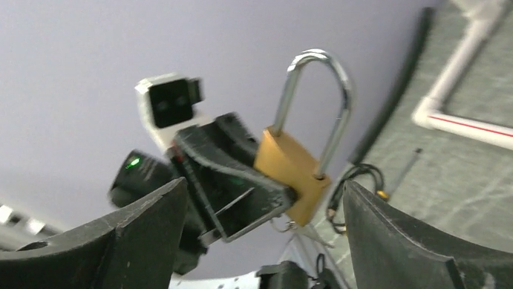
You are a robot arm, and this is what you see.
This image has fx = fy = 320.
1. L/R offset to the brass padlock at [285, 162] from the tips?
Right 1.1 cm.
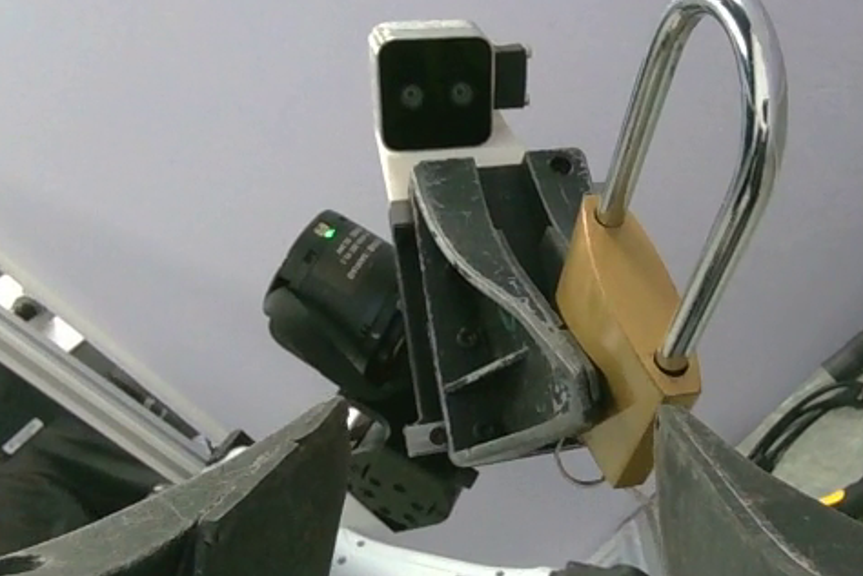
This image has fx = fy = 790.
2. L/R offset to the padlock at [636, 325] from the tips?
Right 3.1 cm.
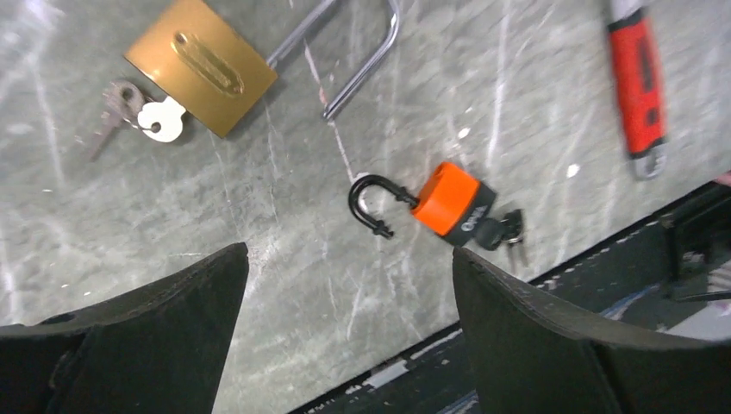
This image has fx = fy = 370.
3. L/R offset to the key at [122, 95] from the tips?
Left 11.6 cm.
